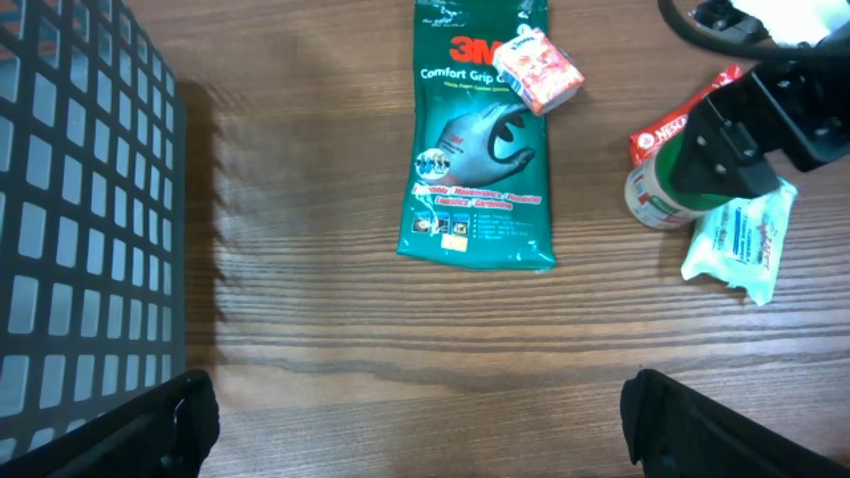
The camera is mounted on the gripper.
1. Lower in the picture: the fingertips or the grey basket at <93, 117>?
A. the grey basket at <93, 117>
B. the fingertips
B
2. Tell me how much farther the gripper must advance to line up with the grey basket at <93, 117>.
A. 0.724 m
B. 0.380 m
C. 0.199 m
C
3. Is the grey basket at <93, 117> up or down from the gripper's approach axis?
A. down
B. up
B
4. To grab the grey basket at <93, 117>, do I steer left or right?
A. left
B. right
A
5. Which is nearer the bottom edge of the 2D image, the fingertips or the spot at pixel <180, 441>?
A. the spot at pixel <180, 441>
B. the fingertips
A
